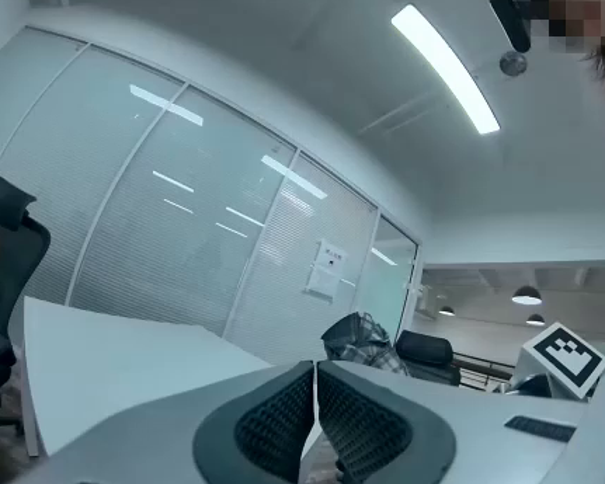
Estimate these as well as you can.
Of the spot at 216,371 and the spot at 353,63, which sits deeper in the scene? the spot at 353,63
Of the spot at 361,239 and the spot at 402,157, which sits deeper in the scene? the spot at 402,157
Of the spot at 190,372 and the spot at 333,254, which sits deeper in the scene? the spot at 333,254
